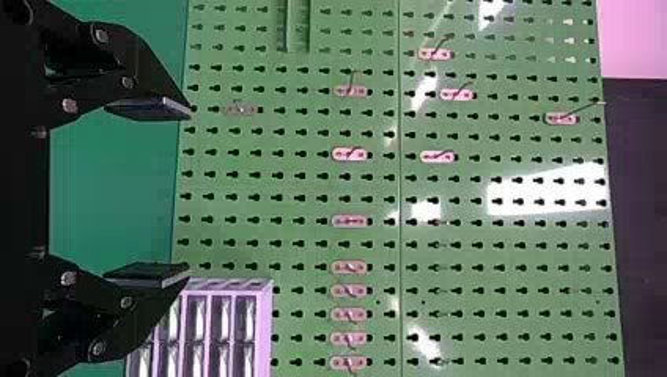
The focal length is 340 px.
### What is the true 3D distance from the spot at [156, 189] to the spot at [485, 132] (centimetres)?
72.3

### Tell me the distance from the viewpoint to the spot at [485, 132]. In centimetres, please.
78.7

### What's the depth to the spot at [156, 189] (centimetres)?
66.2

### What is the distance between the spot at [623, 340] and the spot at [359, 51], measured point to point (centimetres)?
94.1

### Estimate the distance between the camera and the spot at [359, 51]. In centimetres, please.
79.8

